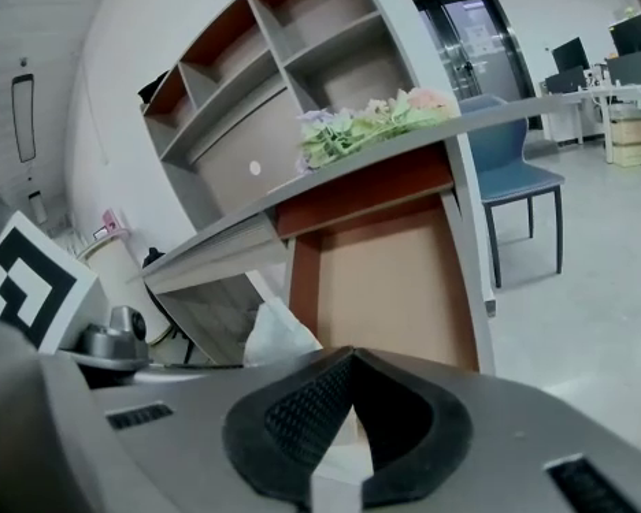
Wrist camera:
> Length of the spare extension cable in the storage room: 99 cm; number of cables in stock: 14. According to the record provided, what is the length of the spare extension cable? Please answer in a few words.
99 cm
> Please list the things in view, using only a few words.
Desk, shelves, flowers, chair, monitors, gripper
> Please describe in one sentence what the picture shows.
The picture shows a tilted view, past a dark gripper, of a desk with shelves and pastel flowers, with a blue chair and computer monitors in the background.
> How far would I have to move to get from point (x=492, y=86) to the grey-topped desk at (x=367, y=156) in a straight line? In inches, please. No need to be exact. Number only.
142
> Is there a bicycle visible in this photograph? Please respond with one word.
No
